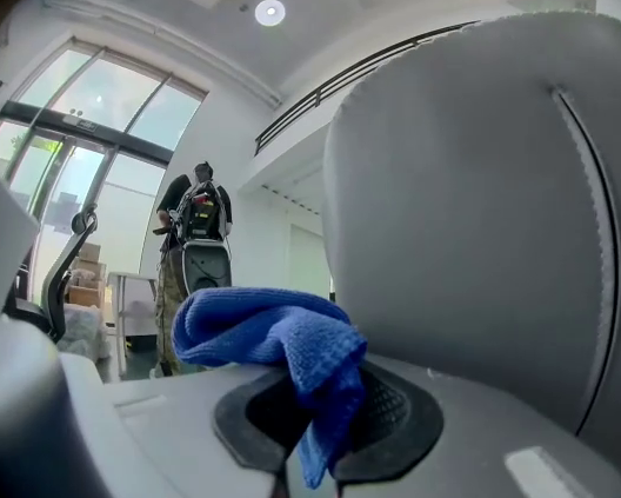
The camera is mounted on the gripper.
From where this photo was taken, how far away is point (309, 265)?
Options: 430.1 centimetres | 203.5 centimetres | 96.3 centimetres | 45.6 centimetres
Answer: 430.1 centimetres
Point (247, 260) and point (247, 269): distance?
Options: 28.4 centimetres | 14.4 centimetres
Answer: 14.4 centimetres
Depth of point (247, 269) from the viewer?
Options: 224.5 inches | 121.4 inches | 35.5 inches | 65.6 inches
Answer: 121.4 inches
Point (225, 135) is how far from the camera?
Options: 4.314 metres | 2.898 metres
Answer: 2.898 metres
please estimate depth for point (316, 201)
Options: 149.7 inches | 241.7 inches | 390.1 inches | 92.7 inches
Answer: 149.7 inches
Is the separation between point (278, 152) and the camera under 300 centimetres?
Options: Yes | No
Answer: Yes
